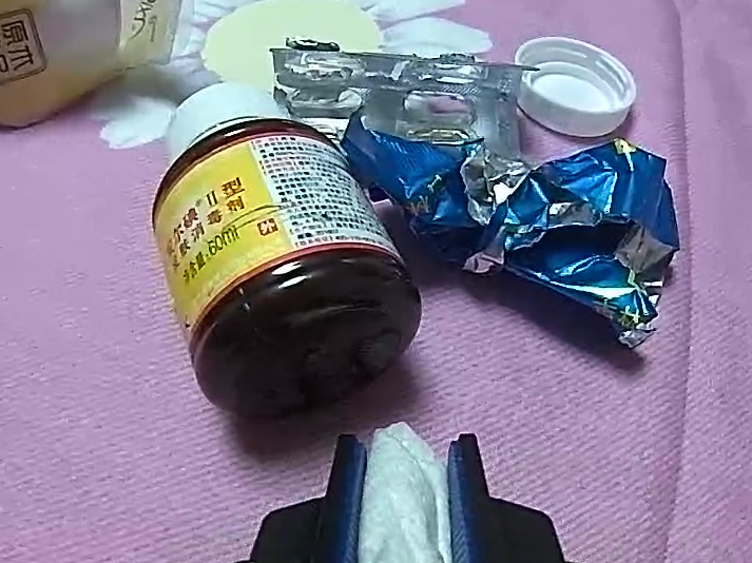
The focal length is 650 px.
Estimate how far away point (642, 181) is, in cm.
13.6
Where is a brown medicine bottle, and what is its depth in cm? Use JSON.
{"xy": [283, 260], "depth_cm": 10.2}
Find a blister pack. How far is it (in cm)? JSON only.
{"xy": [409, 93], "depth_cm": 18.3}
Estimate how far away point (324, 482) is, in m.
0.126
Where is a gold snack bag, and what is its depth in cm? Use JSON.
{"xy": [40, 50], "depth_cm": 15.9}
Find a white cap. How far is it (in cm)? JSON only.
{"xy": [572, 81], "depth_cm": 19.9}
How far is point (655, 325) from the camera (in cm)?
15.4
